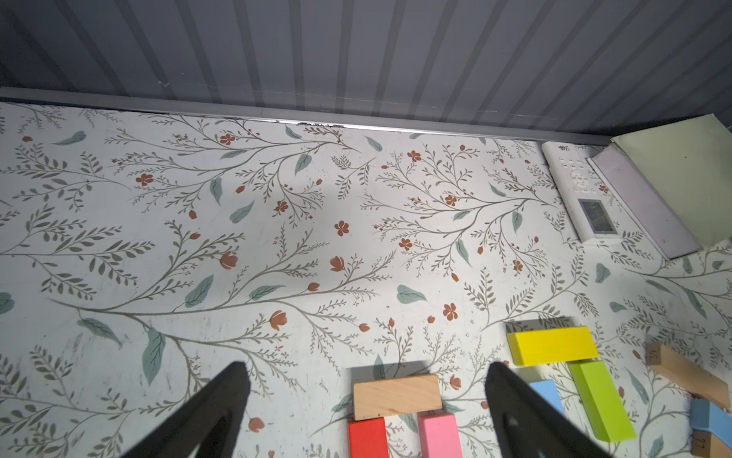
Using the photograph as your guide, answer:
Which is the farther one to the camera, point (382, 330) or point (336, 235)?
point (336, 235)

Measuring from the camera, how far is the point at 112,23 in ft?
0.897

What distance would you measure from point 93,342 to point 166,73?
29.4 centimetres

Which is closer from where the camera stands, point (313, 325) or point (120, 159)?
point (313, 325)

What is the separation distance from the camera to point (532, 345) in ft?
0.838

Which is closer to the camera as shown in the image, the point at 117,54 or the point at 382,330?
the point at 382,330

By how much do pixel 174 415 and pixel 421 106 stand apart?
0.422 meters

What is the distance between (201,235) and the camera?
0.258 m

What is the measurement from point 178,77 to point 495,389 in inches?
17.24

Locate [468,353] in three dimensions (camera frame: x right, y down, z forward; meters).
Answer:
(0.102, 0.116, 0.255)

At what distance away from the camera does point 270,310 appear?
24.0 centimetres

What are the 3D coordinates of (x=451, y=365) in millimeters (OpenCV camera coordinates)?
(83, 124, 248)

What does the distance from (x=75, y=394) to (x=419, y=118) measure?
474 millimetres

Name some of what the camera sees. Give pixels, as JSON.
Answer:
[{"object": "tan block", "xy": [688, 376]}]

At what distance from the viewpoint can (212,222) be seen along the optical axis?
0.872 feet

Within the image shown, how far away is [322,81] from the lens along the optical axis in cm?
35.0

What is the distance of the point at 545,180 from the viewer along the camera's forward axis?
377 mm

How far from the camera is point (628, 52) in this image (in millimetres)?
350
